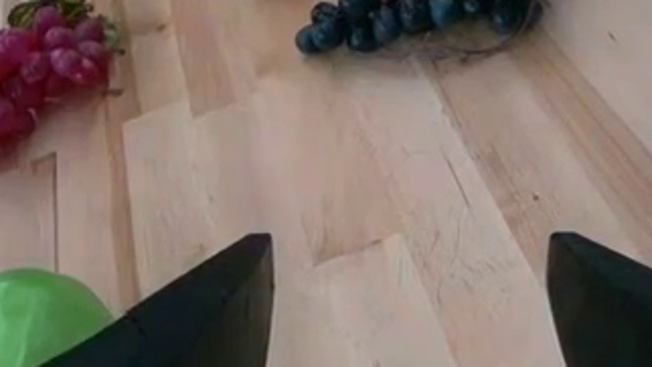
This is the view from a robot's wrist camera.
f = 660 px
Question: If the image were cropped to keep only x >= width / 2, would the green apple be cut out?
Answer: yes

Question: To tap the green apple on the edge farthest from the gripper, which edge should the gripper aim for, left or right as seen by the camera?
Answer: left

